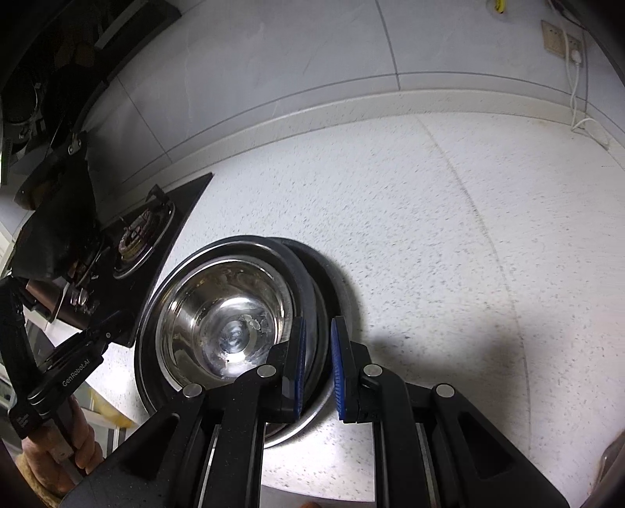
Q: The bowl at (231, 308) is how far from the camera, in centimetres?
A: ~20.1cm
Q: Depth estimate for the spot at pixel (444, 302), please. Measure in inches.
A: ~6.7in
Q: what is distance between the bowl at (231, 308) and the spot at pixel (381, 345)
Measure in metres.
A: ~0.129m
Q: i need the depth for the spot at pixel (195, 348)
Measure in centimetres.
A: ~18.0cm
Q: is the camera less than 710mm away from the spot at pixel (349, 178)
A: Yes
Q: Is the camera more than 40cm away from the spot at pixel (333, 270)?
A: No
